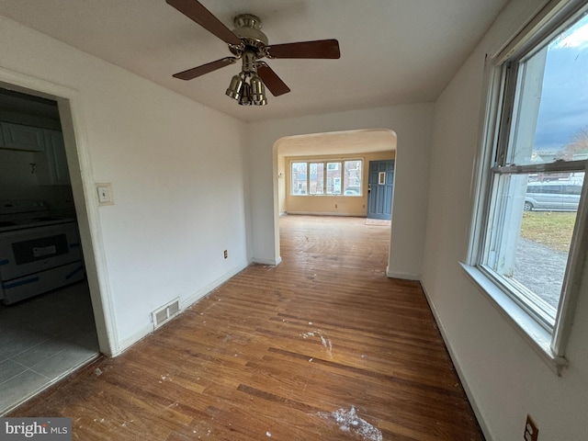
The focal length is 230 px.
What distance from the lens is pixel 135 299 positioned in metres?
1.93

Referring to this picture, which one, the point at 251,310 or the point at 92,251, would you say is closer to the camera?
the point at 92,251

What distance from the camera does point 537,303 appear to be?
0.98 meters

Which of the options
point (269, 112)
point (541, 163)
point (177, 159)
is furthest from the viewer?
point (269, 112)

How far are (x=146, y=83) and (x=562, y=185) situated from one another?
2687 mm

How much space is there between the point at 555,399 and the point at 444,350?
1154 millimetres

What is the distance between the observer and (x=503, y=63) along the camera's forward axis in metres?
1.26

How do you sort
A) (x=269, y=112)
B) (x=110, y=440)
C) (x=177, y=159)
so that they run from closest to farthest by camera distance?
1. (x=110, y=440)
2. (x=177, y=159)
3. (x=269, y=112)

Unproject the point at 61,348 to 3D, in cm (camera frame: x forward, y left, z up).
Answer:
(183, 183, -101)

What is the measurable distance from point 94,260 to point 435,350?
2.61m

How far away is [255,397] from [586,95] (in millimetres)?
2046

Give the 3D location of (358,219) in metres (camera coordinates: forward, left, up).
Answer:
(7.47, -2.08, 0.04)

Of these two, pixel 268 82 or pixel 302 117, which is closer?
pixel 268 82

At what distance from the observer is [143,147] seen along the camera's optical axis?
1939 mm

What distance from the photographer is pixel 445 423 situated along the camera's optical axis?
1252 mm

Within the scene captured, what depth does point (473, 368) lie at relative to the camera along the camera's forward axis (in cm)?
136

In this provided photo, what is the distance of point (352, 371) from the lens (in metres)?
1.61

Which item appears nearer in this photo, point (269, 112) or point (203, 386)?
point (203, 386)

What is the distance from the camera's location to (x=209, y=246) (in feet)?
9.16

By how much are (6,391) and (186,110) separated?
246cm

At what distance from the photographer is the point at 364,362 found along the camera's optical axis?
1688mm

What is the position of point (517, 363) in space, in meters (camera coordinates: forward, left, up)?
(0.96, -0.93, -0.59)

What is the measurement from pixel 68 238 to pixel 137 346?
6.58 feet
